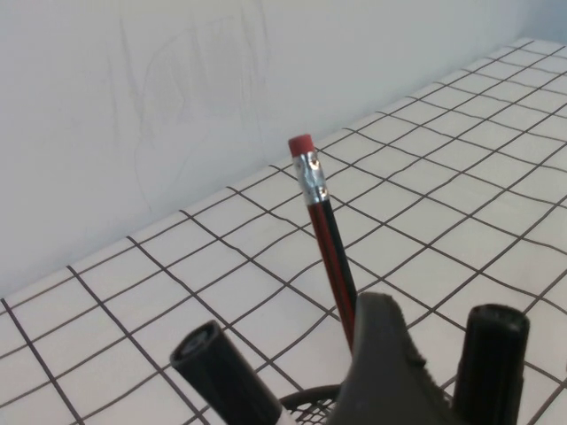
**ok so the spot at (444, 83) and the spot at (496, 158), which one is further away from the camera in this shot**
the spot at (444, 83)

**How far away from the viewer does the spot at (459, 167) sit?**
approx. 44.2 centimeters

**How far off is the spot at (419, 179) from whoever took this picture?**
approx. 43.3 centimeters

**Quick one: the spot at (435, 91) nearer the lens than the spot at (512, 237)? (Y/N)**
N

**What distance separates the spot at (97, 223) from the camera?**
approx. 39.3 centimeters

